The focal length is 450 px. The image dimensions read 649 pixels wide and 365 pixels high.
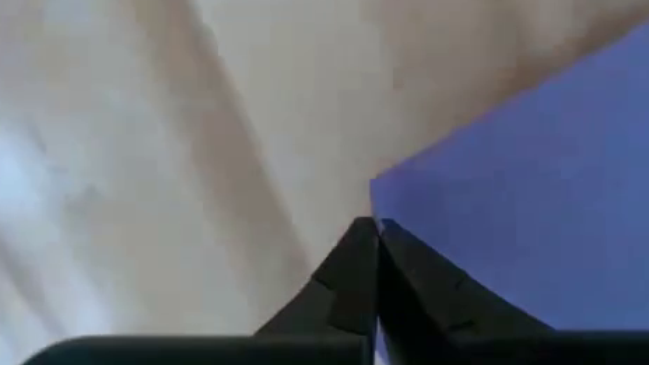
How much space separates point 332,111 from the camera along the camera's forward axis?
0.444 feet

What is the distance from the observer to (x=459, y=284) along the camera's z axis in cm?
7.3

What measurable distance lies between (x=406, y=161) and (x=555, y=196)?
4.2cm

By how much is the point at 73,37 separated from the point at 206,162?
2.31 inches

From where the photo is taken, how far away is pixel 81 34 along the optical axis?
0.14m

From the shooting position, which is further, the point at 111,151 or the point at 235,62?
the point at 111,151

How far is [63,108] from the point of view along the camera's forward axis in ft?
0.51

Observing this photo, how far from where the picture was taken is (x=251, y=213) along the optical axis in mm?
154

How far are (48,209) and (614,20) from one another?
194 millimetres

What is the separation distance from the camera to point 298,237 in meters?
0.15

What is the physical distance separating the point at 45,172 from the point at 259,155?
0.277 ft

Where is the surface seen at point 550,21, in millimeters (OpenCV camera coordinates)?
(58, -41, 114)

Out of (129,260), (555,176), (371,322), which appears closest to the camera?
(371,322)

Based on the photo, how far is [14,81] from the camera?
157mm

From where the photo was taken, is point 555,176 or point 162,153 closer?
point 555,176

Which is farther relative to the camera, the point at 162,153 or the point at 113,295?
the point at 113,295

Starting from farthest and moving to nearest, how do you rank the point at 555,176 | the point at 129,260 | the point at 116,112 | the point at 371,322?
the point at 129,260 > the point at 116,112 > the point at 555,176 > the point at 371,322

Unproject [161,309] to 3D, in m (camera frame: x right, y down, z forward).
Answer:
(-0.062, 0.049, 0.177)

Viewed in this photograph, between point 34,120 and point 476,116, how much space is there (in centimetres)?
14.9

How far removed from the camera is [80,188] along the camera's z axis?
167 millimetres

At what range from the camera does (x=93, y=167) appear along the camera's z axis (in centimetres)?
16.2

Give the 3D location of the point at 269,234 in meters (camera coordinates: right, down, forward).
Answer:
(-0.019, 0.017, 0.155)

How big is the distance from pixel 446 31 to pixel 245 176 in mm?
76
